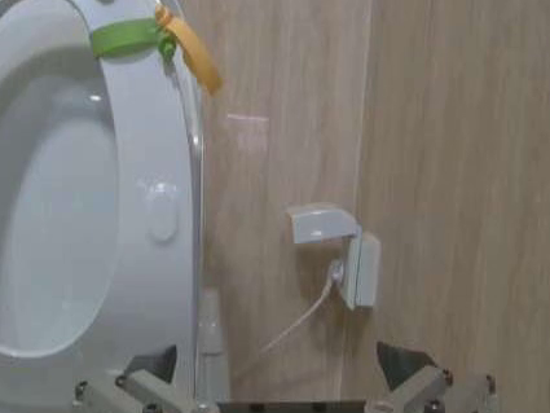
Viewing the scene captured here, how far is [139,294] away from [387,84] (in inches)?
22.27

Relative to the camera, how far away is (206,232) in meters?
0.84

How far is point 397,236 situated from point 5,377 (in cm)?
58.7

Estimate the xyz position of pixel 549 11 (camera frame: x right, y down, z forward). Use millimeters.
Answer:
(264, -141, 417)

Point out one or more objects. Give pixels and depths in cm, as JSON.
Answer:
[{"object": "lid", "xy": [26, 209], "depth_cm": 52.1}]

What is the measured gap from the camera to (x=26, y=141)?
0.52 metres

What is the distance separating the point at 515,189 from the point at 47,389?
0.53 meters

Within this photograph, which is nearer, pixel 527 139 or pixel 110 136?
pixel 527 139

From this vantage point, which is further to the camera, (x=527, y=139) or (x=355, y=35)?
(x=355, y=35)

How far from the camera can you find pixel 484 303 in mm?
484

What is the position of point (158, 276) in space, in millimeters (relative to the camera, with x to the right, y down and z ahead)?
(-118, 53, 420)

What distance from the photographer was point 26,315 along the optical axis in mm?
514

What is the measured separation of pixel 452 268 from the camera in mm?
558

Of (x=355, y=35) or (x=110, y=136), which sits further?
(x=355, y=35)

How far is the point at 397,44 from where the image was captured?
773mm

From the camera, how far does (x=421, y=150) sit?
2.197 feet

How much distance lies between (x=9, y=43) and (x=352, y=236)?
1.809 feet

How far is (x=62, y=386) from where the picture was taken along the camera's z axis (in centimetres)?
44.4
